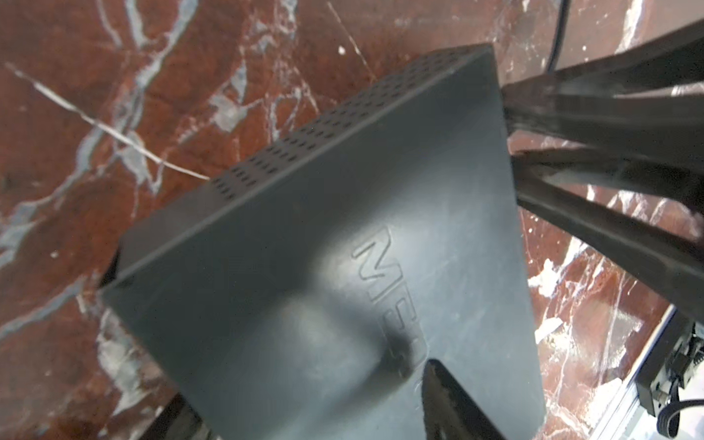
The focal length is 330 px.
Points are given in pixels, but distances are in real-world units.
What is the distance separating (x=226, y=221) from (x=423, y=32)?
0.276 feet

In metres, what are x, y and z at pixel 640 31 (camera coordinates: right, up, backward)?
(0.145, 0.089, -0.175)

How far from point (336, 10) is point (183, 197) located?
6.1cm

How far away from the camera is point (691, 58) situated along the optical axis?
0.304 ft

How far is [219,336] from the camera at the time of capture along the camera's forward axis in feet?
0.220

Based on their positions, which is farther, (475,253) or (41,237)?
(475,253)

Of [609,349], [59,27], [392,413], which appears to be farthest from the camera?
[609,349]

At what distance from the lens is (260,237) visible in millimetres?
66

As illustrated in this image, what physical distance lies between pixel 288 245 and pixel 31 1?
6.5 centimetres

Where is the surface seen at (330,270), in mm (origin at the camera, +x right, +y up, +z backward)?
(-5, -10, -77)

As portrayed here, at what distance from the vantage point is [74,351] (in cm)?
7.6

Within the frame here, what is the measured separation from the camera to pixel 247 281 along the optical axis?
6.7 centimetres

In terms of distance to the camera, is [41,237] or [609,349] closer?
[41,237]

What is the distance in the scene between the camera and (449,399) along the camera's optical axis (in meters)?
0.081

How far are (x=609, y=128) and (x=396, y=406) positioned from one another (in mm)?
87

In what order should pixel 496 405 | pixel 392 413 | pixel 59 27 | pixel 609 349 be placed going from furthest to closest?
pixel 609 349 > pixel 496 405 > pixel 392 413 > pixel 59 27

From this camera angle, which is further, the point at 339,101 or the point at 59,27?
the point at 339,101

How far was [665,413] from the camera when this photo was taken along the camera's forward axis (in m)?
0.288

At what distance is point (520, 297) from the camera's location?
0.122 metres

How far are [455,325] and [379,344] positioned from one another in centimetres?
2.8

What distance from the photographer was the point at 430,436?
0.306ft

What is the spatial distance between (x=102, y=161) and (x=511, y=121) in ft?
0.348

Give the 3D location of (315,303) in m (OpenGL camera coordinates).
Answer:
(-0.009, -0.017, -0.077)
